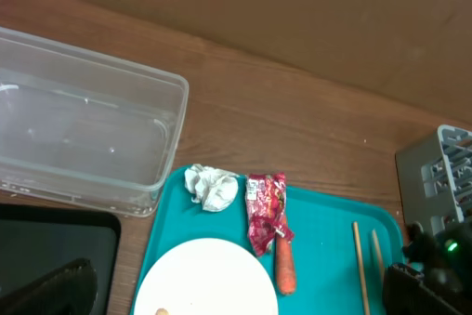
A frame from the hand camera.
Which way, and how far, should the hand shift sideways to be centered on the teal tray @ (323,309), in cm?

right: 12.4 cm

Which way, and how far, should the hand shift sideways to be centered on the red wrapper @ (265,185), in cm?

right: 3.9 cm

Please estimate how far the teal tray lies ahead of the gripper tips along its pointing axis. Report lengths in cm.

23.6 cm

